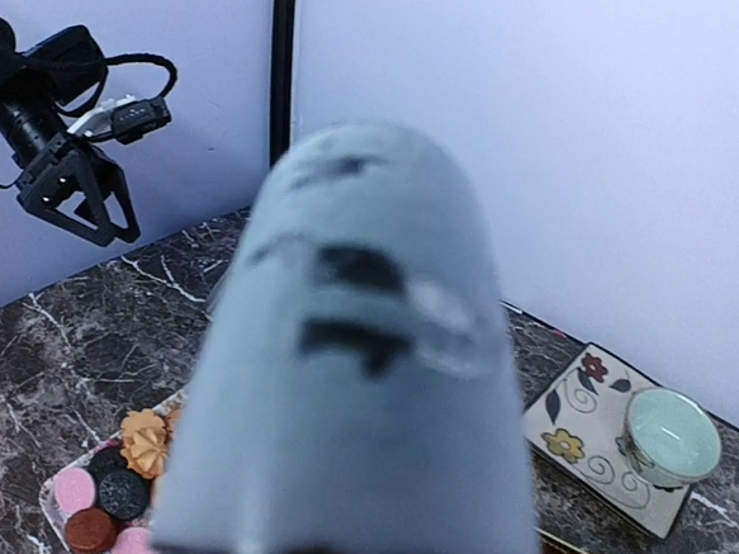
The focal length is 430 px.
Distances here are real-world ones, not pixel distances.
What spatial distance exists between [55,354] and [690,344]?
805mm

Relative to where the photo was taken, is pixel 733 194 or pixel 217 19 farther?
pixel 217 19

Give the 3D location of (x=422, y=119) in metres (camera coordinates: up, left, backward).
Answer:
(0.235, -0.081, -0.620)

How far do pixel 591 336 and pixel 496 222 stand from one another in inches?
8.50

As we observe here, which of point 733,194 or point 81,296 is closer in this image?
point 733,194

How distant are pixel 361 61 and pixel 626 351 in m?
0.60

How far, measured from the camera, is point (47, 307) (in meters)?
0.49

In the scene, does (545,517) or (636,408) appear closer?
(545,517)

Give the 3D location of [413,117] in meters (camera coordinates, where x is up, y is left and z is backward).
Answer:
(0.242, -0.068, -0.629)

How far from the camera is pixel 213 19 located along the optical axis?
0.60 metres

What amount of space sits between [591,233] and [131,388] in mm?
584

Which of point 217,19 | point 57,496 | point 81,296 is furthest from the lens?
point 217,19

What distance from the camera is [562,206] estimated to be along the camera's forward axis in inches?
20.82

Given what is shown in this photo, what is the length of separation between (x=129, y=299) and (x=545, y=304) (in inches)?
23.08

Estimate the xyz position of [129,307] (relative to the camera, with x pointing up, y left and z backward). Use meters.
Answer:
(-0.041, 0.318, -0.516)

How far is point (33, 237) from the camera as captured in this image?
0.52 meters

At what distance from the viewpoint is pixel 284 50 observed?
2.362ft

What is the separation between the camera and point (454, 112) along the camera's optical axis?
0.58 metres

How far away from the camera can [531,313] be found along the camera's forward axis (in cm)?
61.7

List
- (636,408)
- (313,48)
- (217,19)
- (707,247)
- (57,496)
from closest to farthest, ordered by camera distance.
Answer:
(57,496) → (636,408) → (707,247) → (217,19) → (313,48)

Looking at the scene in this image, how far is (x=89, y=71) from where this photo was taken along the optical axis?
12.91 inches

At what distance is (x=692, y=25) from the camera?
0.33 meters

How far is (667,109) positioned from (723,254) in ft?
0.60
